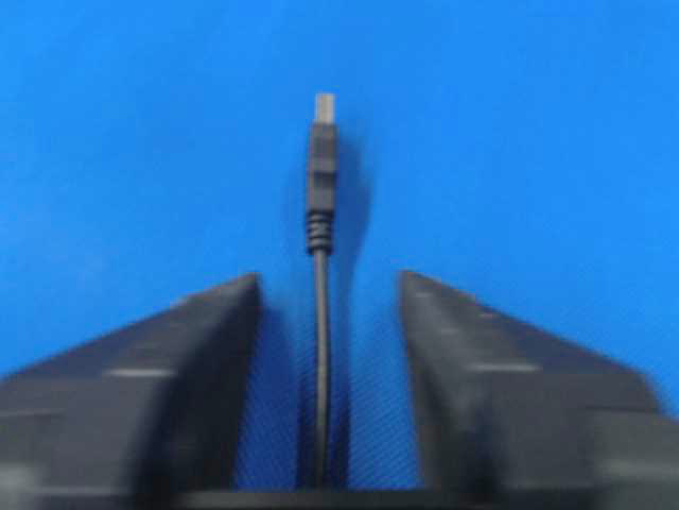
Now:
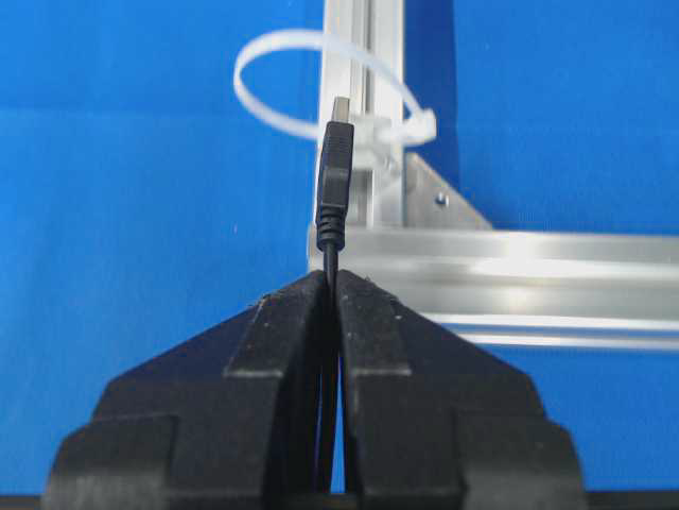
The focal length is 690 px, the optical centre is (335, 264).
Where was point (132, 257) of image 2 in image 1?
out of view
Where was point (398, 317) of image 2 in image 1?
on the gripper
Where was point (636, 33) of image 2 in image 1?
out of view
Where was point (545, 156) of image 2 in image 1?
out of view
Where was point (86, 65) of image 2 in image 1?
out of view
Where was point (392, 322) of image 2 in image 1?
on the gripper
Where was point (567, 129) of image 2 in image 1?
out of view
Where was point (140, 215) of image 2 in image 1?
out of view
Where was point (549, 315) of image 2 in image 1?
out of view
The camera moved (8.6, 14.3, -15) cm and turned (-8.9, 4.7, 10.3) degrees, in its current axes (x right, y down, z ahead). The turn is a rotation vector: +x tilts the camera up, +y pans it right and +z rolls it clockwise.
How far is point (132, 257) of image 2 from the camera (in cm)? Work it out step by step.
In image 1: out of view, so can't triangulate
Depth by eye ≈ 25.0 cm
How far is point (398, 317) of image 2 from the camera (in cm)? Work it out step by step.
In image 1: it moves with the camera, so can't triangulate
Depth by eye ≈ 11.0 cm
